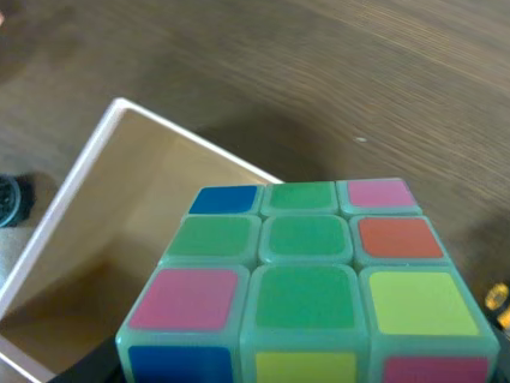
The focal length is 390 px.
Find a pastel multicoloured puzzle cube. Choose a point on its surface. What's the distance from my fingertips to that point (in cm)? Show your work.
Where the fingertips would meet: at (290, 308), depth ≈ 9.5 cm
Pastel multicoloured puzzle cube: at (301, 238), depth ≈ 8.1 cm
Ahead = object depth - fingertip depth = 8.1 - 9.5 = -1.4 cm
Right of the fingertips ≈ 0.2 cm
Down from the fingertips ≈ -2.0 cm
Distance = sqrt(ahead^2 + right^2 + down^2) = sqrt((-1.4)^2 + 0.2^2 + (-2.0)^2) = 2.4 cm
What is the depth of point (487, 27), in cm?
35.9
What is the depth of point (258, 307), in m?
0.064
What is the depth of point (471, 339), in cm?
5.8
